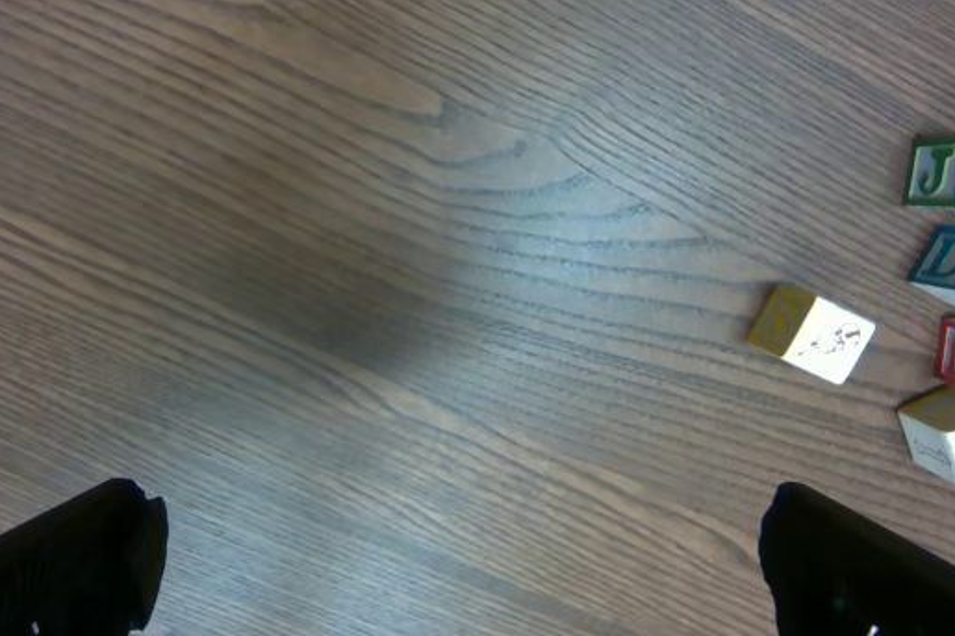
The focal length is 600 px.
Q: How wide should I open the fingers to get around the animal cube at <807, 330>? (in meters)
A: around 0.029 metres
Q: Give the depth of the animal cube at <807, 330> relative to the camera. (in meters)
A: around 0.251 metres
